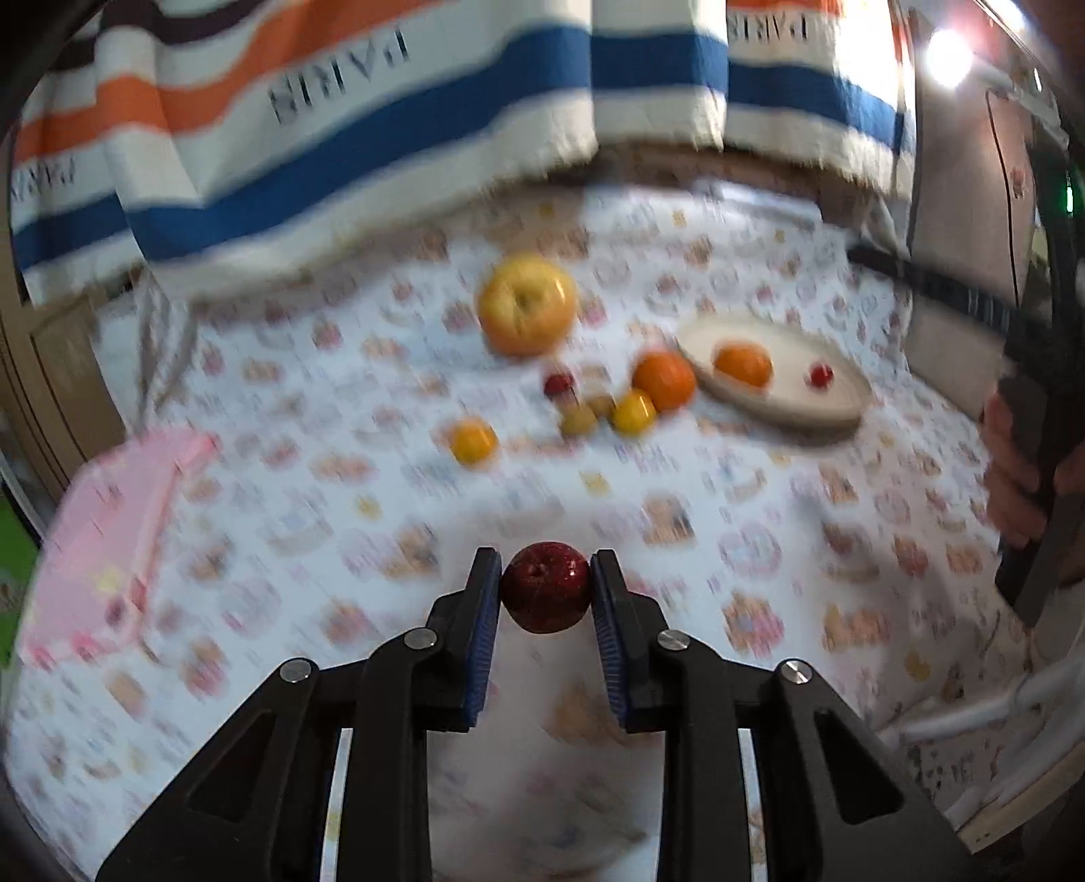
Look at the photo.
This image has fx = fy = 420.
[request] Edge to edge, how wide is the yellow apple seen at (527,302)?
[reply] approx. 8.3 centimetres
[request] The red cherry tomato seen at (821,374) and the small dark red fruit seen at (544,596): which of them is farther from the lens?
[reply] the red cherry tomato
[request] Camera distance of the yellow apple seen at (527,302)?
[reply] approx. 32.6 centimetres
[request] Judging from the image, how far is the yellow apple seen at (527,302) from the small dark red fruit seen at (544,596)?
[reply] approx. 27.1 centimetres
